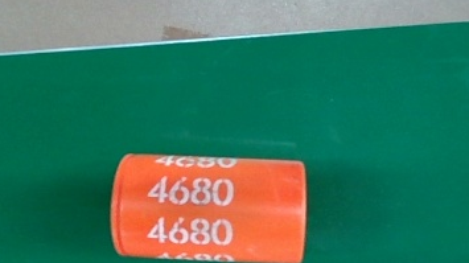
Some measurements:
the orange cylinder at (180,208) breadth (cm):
4
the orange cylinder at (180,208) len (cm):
8
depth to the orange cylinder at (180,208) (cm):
20
